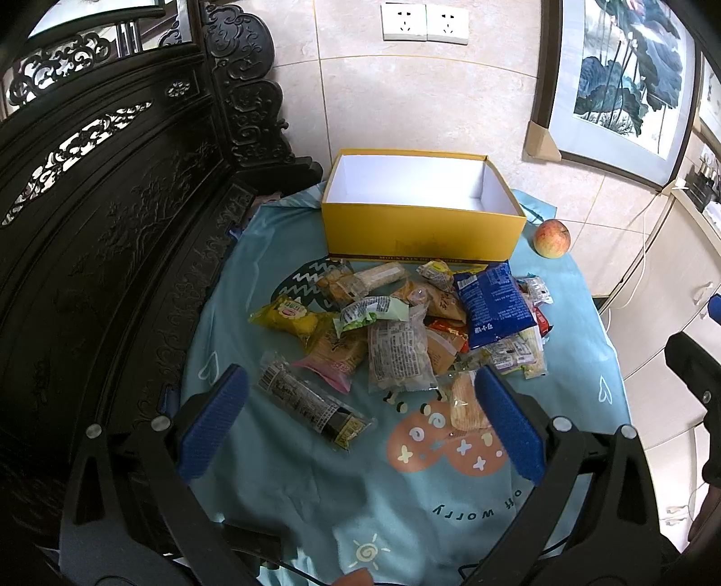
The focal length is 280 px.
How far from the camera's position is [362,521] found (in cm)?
22.7

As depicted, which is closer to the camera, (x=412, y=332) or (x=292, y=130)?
(x=412, y=332)

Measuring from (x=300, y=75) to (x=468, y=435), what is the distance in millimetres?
690

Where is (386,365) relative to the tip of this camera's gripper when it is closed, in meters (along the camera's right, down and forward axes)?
(0.030, 0.056, 0.181)

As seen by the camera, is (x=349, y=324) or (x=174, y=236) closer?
(x=349, y=324)

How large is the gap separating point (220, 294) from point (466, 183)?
554mm

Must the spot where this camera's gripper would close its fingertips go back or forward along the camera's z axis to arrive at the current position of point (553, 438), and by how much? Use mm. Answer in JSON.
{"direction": "back", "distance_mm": 73}

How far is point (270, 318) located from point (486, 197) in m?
0.50

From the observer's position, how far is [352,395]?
335mm

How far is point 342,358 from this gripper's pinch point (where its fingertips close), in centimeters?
21.7

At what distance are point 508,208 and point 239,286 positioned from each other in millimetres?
497

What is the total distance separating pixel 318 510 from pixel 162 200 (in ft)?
1.53

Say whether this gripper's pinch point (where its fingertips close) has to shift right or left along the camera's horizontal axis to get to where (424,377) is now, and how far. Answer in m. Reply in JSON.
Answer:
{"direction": "right", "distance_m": 0.074}

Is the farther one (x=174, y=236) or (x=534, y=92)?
(x=534, y=92)

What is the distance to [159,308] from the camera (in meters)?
0.31

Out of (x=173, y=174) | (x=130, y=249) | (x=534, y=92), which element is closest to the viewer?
(x=130, y=249)

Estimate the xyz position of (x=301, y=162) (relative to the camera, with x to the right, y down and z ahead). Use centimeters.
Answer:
(-12.4, -26.3, 53.0)

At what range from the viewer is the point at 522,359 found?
308 mm

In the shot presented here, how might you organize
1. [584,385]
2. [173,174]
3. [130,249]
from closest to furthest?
[130,249], [584,385], [173,174]

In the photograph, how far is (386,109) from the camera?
502 millimetres

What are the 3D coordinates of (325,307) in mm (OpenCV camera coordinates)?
(-54, 30, 425)

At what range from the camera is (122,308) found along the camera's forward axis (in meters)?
0.25

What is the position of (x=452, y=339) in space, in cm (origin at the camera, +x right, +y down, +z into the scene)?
(11.8, 6.6, 33.8)

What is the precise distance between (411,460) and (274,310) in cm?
26.9

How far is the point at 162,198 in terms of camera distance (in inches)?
12.77

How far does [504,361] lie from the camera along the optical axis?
308 mm

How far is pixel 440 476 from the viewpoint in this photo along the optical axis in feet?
0.85
